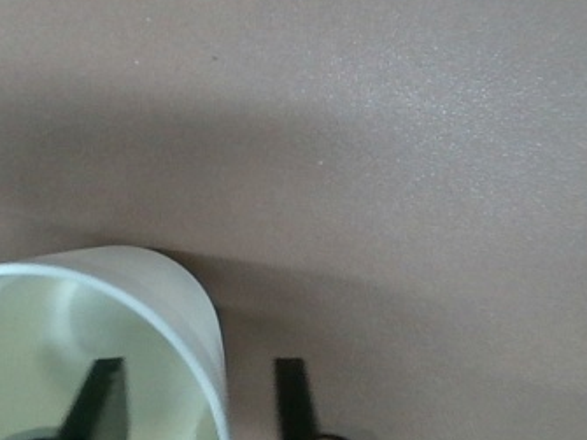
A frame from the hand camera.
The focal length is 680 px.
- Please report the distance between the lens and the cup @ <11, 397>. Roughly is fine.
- The cup @ <11, 397> has a depth from the camera of 181 mm.
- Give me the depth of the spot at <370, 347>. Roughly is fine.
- The camera is separated from the spot at <370, 347> by 203 mm.
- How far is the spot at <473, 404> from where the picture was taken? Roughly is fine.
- The distance from the camera to the spot at <473, 404> comes out to 206 mm.
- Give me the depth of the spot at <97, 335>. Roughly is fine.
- The camera is separated from the spot at <97, 335> by 200 mm.
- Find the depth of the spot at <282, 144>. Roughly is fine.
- In camera coordinates, the spot at <282, 144> has a depth of 195 mm.
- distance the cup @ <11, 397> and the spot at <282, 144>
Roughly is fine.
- The distance from the cup @ <11, 397> to the spot at <282, 144> is 101 mm.
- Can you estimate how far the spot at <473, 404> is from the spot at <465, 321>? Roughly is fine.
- Measured in 3D, the distance from the spot at <465, 321> to the spot at <473, 404> is 24 mm.
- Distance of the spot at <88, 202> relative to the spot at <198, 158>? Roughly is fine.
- Taking depth into account, the spot at <198, 158> and the spot at <88, 202> are 35 mm apart.
